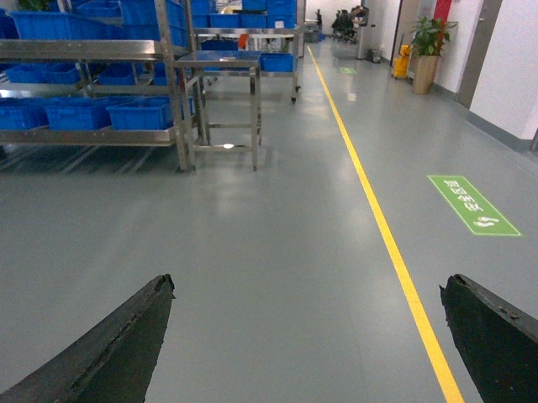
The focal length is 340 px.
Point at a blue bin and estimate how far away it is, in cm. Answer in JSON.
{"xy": [150, 113], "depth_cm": 221.3}
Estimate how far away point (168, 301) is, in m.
0.10
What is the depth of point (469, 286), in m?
0.09
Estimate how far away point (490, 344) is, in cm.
8.2
